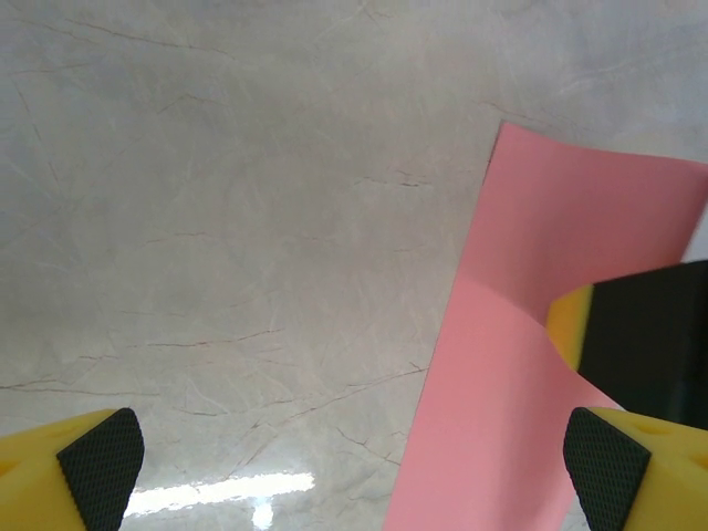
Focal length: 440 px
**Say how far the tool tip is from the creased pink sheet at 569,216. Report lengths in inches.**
It measures 8.2 in.

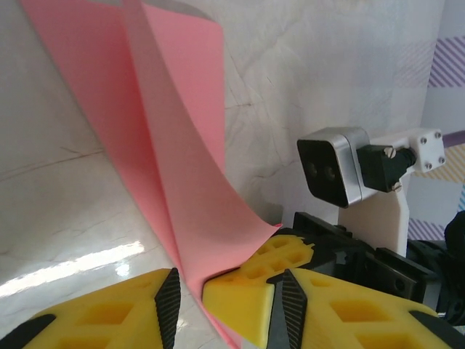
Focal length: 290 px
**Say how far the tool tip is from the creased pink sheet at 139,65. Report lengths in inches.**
It measures 3.5 in.

